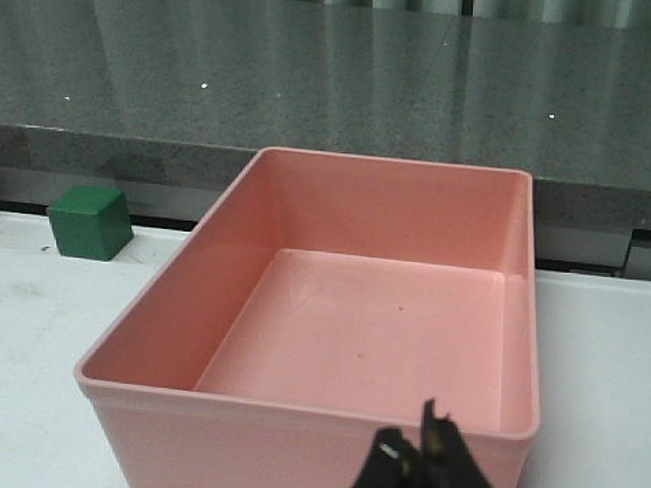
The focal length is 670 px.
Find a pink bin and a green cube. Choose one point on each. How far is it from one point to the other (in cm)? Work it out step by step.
Pink bin: at (350, 288), depth: about 59.4 cm
Green cube: at (88, 218), depth: about 59.8 cm
Gap across the image: about 23.8 cm
Depth gap = 59.8 - 59.4 = 0.4 cm
Straight-line distance = sqrt(gap across the image^2 + depth gap^2) = sqrt(23.8^2 + 0.4^2) = 23.8 cm
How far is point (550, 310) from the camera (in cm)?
58.7
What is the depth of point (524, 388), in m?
0.378
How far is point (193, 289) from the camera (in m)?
0.470
